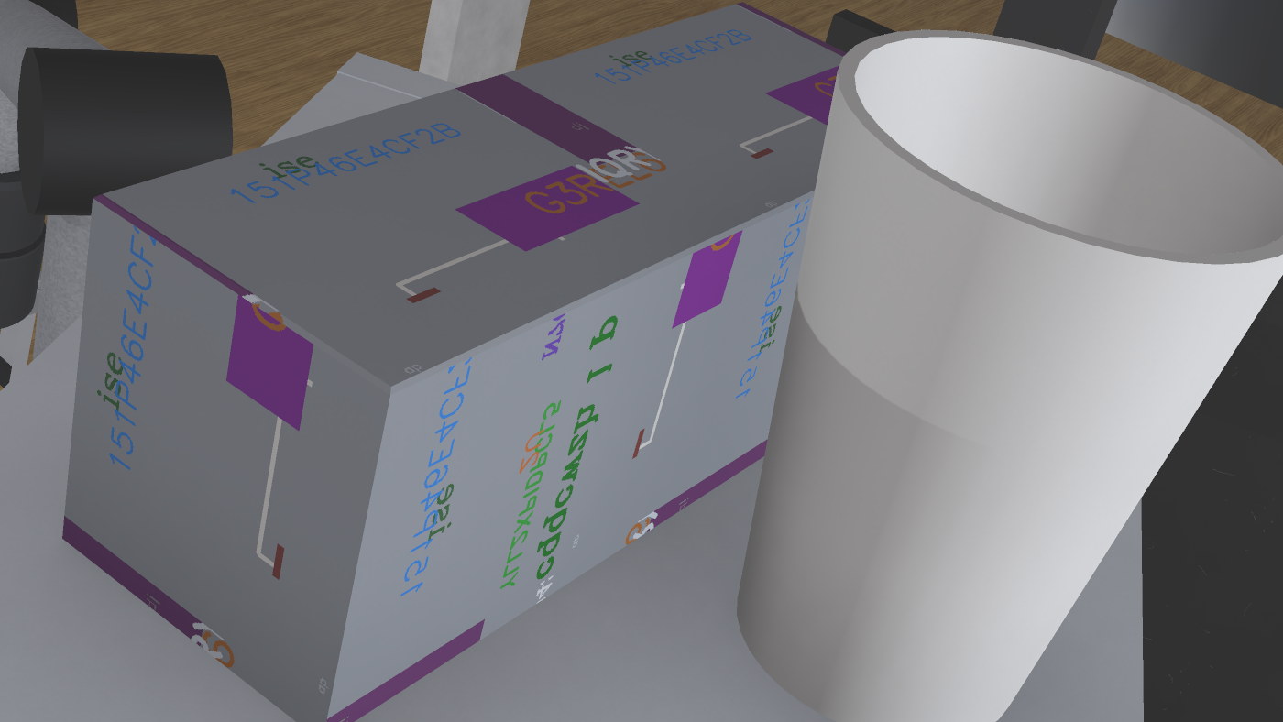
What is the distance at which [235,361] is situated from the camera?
29.9 centimetres

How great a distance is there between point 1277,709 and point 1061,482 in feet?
3.73

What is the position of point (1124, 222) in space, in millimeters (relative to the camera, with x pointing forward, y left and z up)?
(356, -92, 26)

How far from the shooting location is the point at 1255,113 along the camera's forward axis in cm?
509.9

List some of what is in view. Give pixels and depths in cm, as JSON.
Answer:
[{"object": "box", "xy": [443, 351], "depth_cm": 29.1}]

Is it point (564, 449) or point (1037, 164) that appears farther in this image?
point (1037, 164)

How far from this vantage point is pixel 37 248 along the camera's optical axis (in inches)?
39.79

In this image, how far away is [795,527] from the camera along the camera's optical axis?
13.41 inches

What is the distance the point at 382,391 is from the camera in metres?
0.28

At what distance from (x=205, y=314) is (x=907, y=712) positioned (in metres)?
0.15

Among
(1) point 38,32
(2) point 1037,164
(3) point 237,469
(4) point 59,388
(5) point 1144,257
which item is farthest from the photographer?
(1) point 38,32

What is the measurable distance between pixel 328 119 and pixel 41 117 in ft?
0.41

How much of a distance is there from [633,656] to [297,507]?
8.3 cm

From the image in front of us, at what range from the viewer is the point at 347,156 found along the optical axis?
0.34 metres

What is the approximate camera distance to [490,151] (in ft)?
1.16

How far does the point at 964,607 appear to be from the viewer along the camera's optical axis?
33.0 cm

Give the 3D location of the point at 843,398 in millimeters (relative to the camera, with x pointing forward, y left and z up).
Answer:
(320, -35, -6)

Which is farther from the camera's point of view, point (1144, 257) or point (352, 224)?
point (352, 224)
